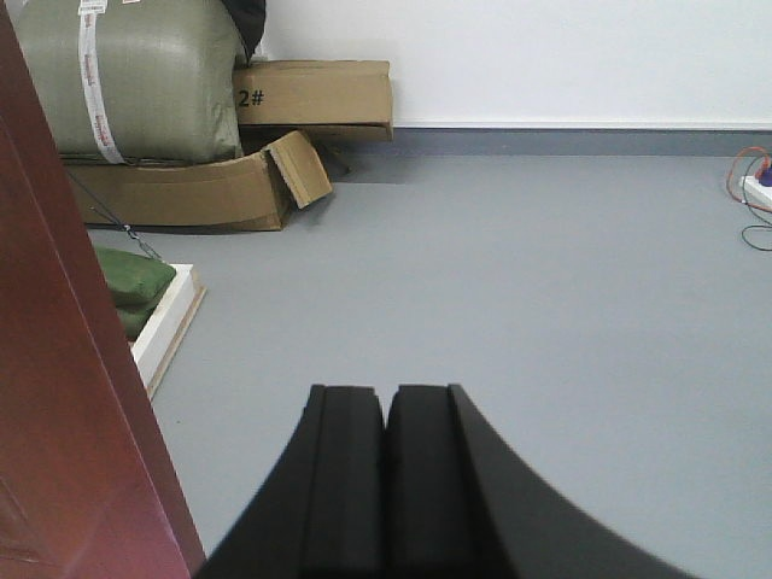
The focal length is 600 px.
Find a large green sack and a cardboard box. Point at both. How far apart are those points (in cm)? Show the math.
Large green sack: at (167, 53), depth ≈ 165.0 cm
Cardboard box: at (333, 99), depth ≈ 192.6 cm
Gap in the image plane ≈ 43.5 cm
Depth gap = 192.6 − 165.0 = 27.6 cm
Total distance = √(gap in the image plane² + depth gap²) = √(43.5² + 27.6²) = 51.5 cm
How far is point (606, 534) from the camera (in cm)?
8.2
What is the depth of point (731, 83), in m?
2.106
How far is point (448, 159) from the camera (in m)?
2.292
